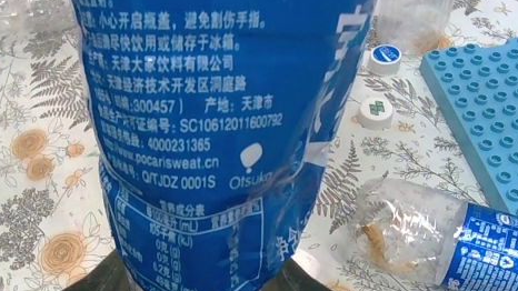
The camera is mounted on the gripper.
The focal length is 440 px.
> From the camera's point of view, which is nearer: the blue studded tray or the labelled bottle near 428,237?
the labelled bottle
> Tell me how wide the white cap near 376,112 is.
0.03 m
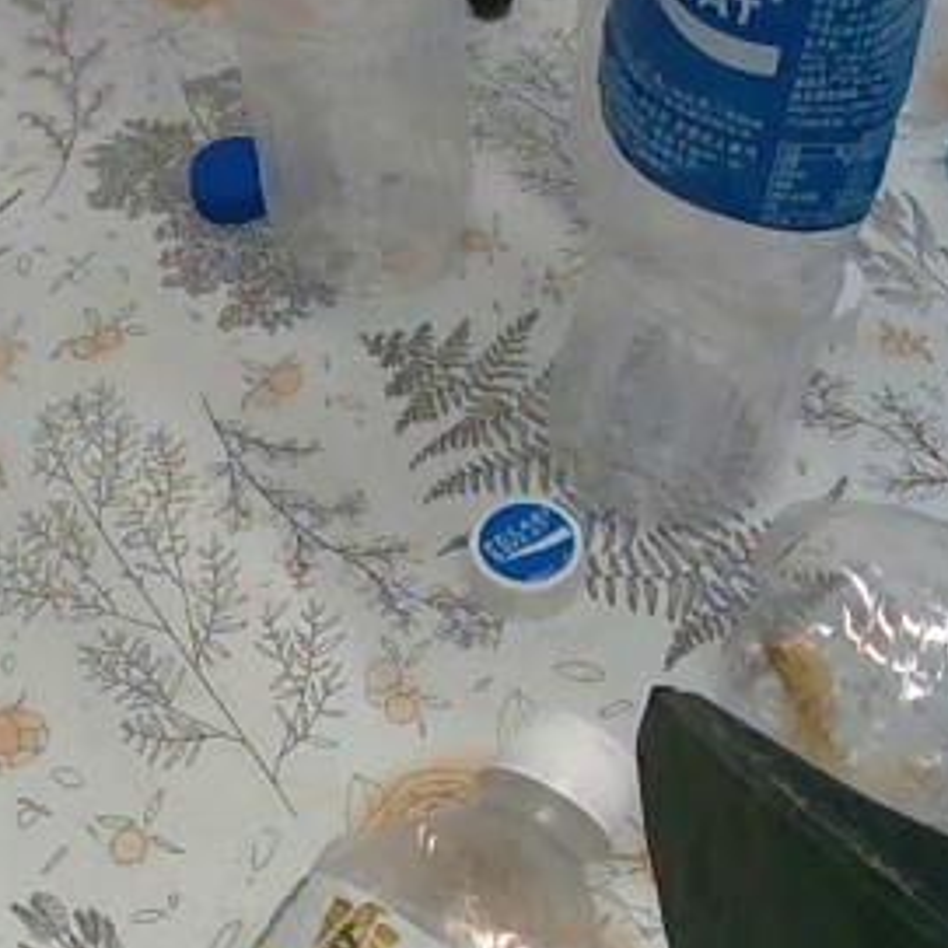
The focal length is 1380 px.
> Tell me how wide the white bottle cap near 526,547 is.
0.03 m
